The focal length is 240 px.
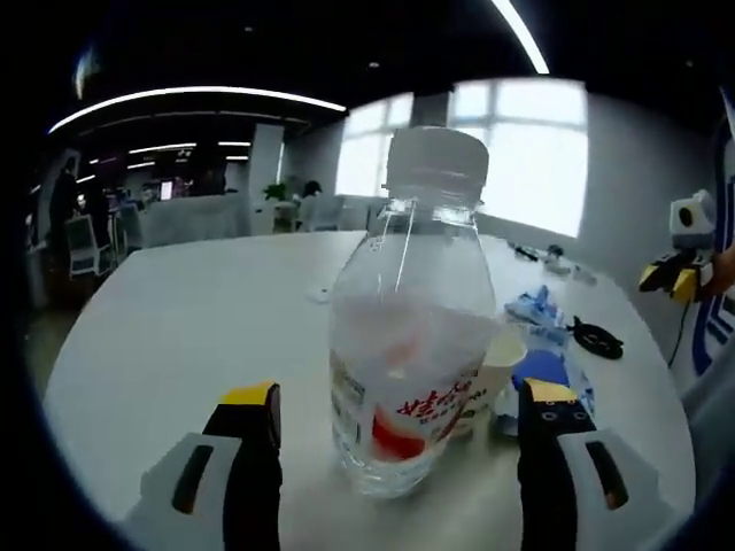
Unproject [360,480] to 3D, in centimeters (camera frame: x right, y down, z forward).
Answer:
(-1.8, 11.3, 10.4)

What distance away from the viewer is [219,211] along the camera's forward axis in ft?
2.457

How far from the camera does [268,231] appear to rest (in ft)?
8.100

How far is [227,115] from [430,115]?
4.077 m

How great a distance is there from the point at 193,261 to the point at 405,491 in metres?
0.619

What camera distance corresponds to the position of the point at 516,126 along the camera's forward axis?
1994 millimetres

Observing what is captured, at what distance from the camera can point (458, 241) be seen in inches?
2.73

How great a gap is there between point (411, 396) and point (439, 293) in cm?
3.2

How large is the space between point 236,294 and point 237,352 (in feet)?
0.518

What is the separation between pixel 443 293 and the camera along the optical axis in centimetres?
6.6

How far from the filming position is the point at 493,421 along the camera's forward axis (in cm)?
16.4

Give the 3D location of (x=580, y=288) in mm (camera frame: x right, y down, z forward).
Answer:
(652, 24, 656)

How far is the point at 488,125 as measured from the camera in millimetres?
2210

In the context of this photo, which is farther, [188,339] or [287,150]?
[287,150]

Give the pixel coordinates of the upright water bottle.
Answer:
(411, 321)

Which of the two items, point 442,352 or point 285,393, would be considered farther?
point 285,393

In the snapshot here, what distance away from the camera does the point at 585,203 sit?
1.690 metres

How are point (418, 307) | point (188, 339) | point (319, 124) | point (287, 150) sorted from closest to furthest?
point (418, 307) < point (188, 339) < point (319, 124) < point (287, 150)
